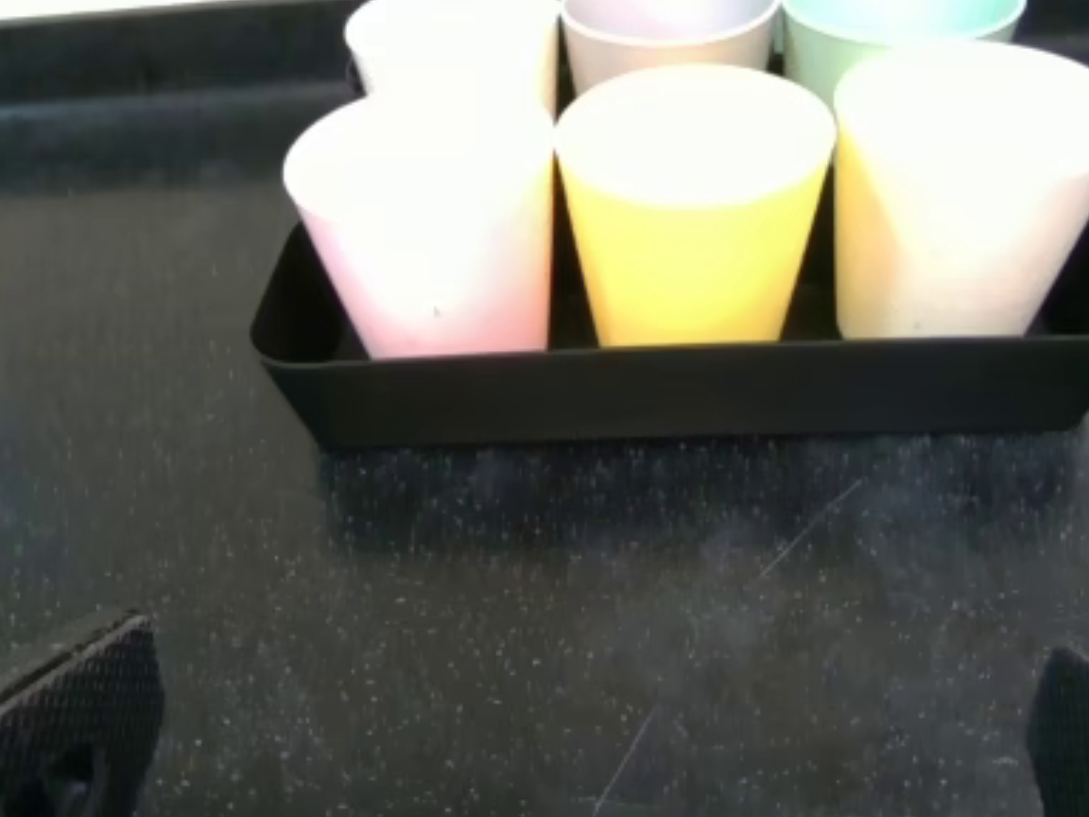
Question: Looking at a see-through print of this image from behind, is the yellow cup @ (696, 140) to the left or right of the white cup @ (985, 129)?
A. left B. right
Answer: B

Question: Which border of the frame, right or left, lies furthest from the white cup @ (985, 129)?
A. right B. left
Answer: B

